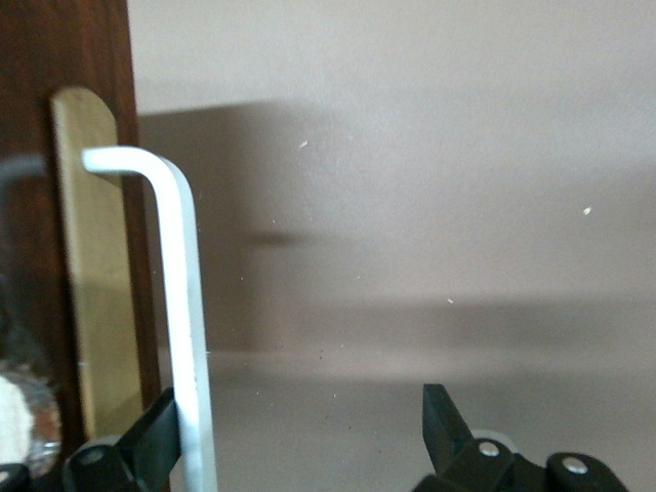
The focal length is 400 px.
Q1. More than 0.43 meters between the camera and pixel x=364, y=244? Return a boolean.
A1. False

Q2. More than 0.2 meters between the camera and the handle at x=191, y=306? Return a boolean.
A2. False

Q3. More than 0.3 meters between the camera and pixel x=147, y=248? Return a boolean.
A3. False

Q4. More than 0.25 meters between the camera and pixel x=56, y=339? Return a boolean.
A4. False

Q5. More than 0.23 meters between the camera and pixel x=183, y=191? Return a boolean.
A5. False

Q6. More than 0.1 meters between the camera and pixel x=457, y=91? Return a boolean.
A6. True

